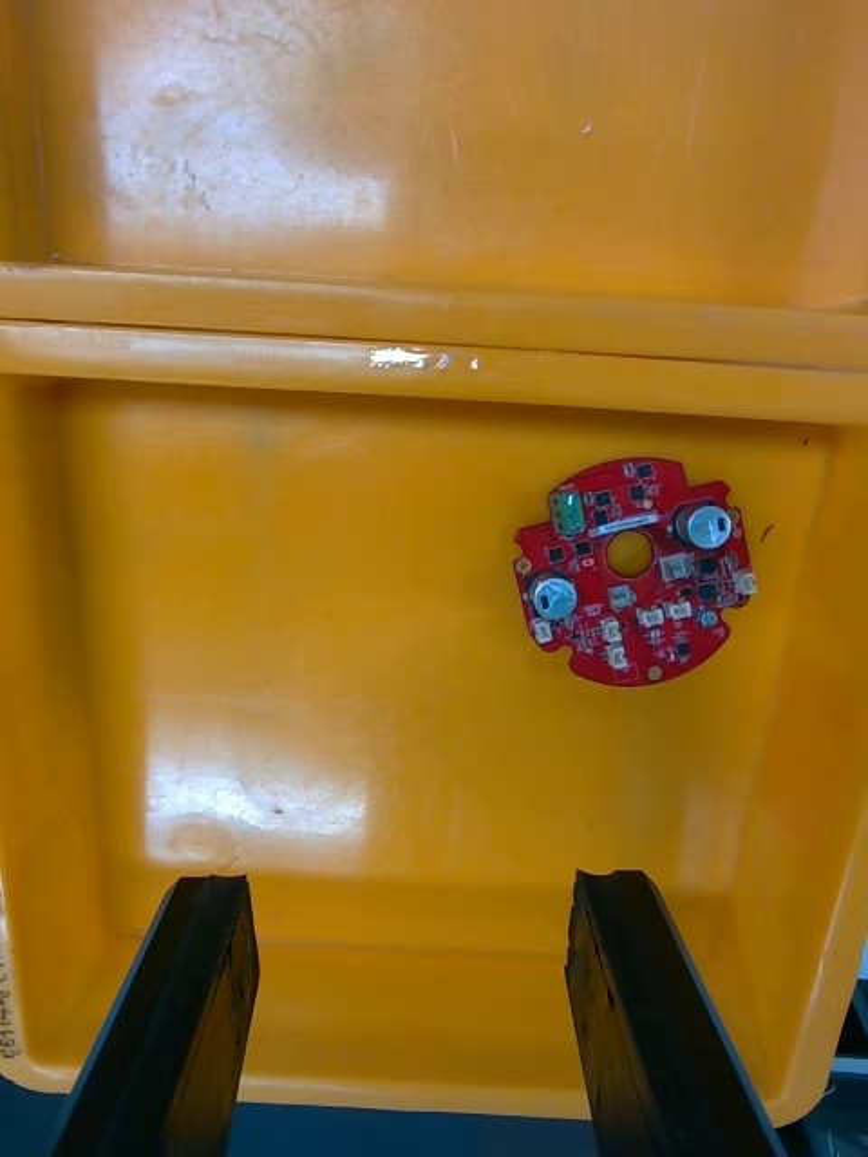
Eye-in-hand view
How far from the camera would you say the board is? [centimeters] Return JSON.
Answer: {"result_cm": 28.4}
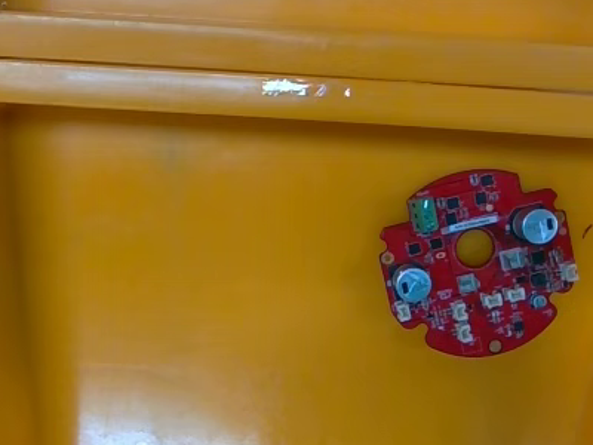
How far from the camera would you say the round red circuit board is? [centimeters] Return JSON.
Answer: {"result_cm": 28.3}
